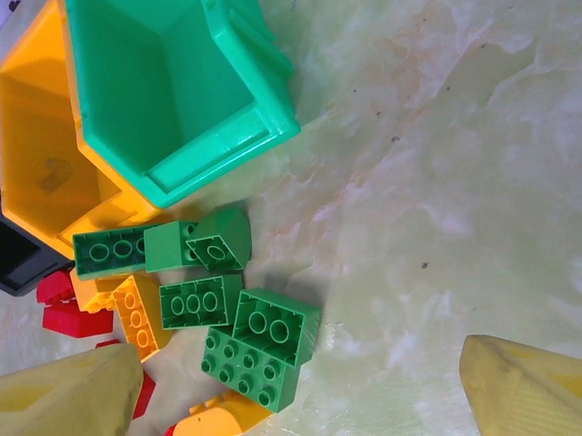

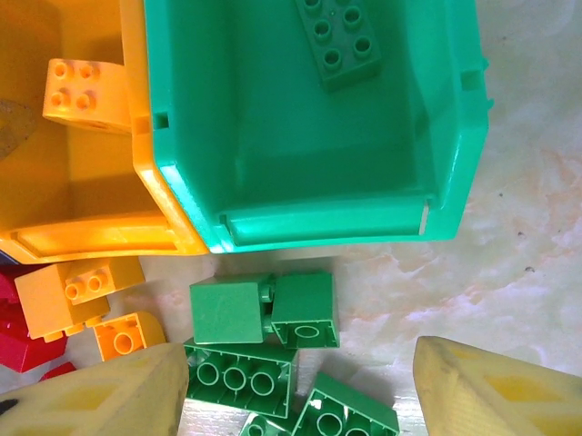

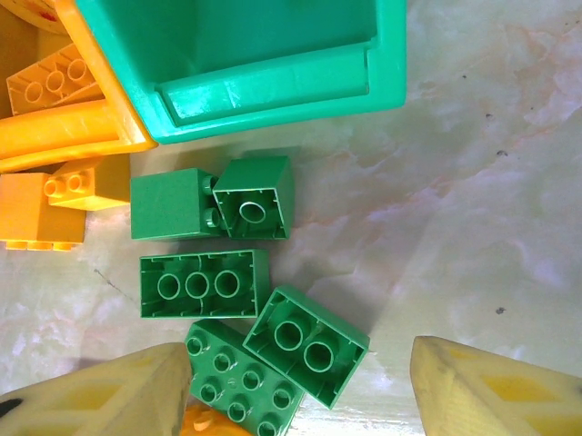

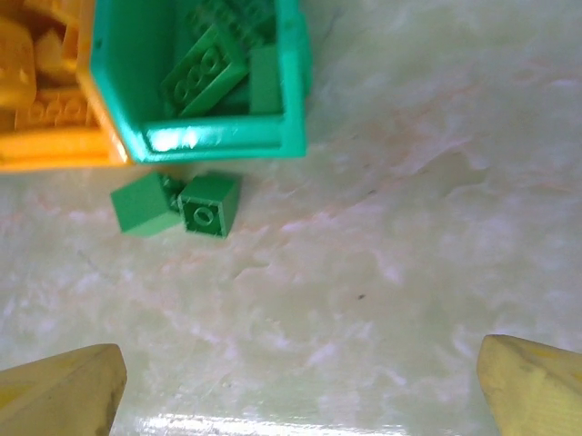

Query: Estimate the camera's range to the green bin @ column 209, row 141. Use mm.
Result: ~230 millimetres
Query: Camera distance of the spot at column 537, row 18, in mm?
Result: ~241 millimetres
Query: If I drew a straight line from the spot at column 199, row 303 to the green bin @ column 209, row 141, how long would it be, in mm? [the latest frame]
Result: ~116 millimetres
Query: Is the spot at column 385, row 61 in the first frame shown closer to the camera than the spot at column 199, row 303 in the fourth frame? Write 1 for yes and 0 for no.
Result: 1
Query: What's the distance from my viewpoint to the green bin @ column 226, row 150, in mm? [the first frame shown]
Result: ~218 millimetres
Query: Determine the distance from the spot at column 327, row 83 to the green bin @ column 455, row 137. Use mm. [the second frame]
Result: ~88 millimetres
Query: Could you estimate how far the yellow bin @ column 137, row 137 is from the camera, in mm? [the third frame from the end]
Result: ~141 millimetres
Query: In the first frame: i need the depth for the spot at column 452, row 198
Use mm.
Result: ~182 millimetres
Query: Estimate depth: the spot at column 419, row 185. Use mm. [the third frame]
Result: ~172 millimetres
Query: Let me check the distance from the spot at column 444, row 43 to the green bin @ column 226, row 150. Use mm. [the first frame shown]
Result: ~136 millimetres
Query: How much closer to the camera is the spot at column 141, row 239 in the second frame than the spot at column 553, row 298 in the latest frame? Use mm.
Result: 32 millimetres
